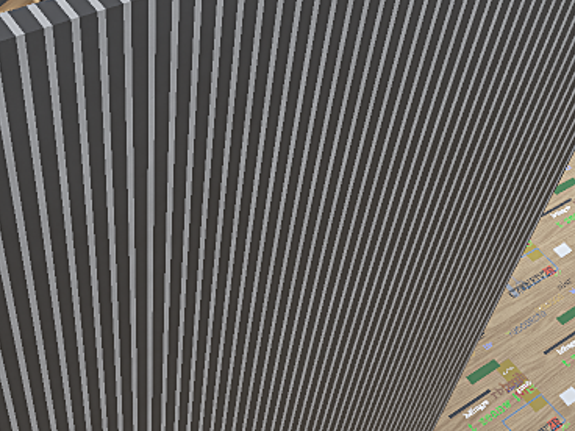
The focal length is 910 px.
Is the point at (539, 169) located more distant from the camera compared to the point at (49, 227)? Write 1 for yes and 0 for no.
1
How far away does the point at (213, 258) sit from the point where this was shot in centimetres? Tell me briefly.
The z-distance from the camera to the point at (213, 258) is 71.4 cm.
What distance separates the point at (125, 35) from the camera in centimetres? Tell me briefly.
The point at (125, 35) lies at roughly 49.3 cm from the camera.
I need to know: is the point at (475, 100) nearer the camera than the point at (502, 339) is? Write 1 for yes and 0 for no.
1
What's the depth to the point at (280, 22) in centimetres? Tell me briefly.
Measured from the camera, the point at (280, 22) is 56.4 cm away.
Measure the straight-line distance from the point at (475, 100) to the point at (49, 227). Report lengths in centimetres. Tell me briefly.
The real-world distance between the point at (475, 100) and the point at (49, 227) is approximately 40.4 cm.
